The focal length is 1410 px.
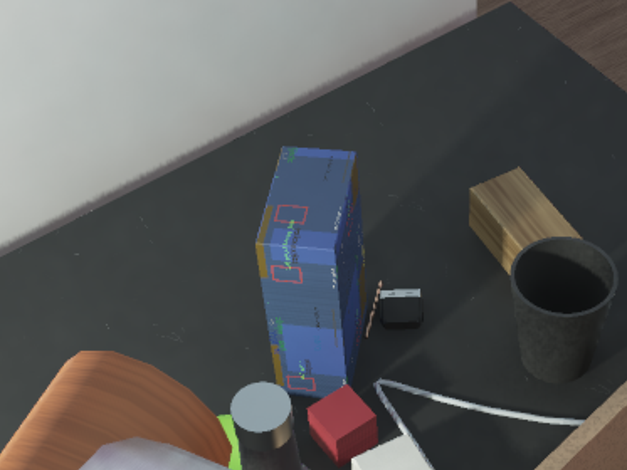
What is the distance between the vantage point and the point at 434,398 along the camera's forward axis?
1052 mm

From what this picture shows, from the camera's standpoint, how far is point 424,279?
1134 millimetres

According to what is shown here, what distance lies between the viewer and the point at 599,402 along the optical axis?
3.423ft

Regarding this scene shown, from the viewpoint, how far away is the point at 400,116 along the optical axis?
1.264 metres

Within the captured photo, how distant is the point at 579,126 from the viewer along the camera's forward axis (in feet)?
4.063

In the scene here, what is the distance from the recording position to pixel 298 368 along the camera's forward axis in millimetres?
1038
